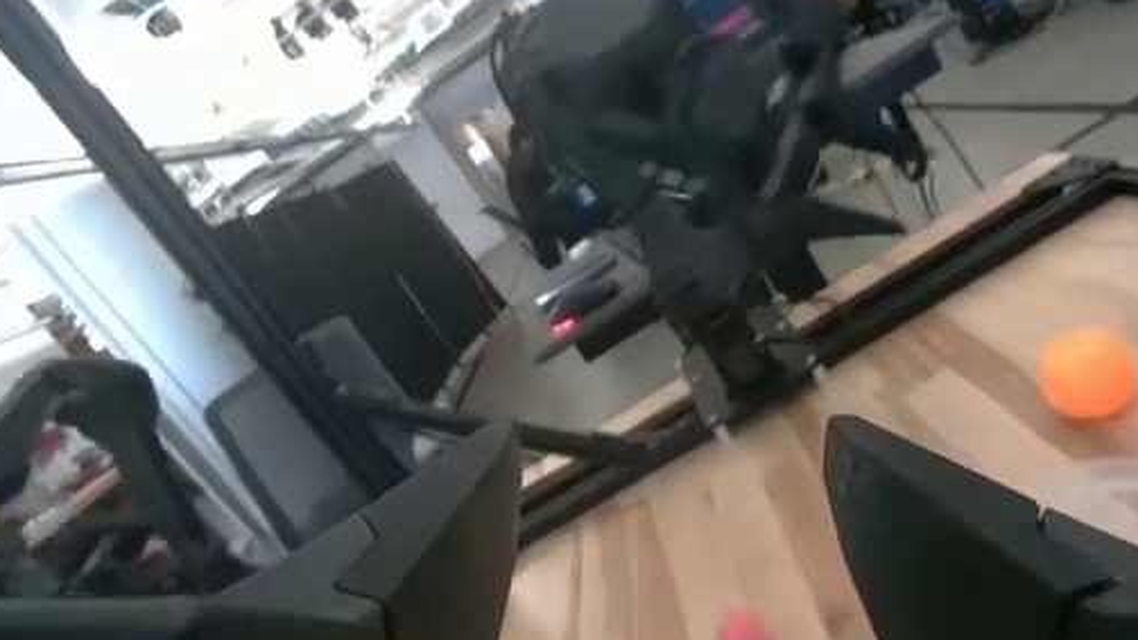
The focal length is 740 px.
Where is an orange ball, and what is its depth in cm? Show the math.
Position in the image: (1087, 362)
Edge pixels: (1088, 331), (1088, 419)
Apparent size = 419 - 331 = 88 px
Real size ≈ 5.4 cm
Distance = focal length * real size / apparent size = 740 * 5.4 / 88 = 45.4 cm
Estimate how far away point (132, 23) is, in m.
3.522
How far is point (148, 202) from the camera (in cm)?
63.9
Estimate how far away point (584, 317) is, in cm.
111.3
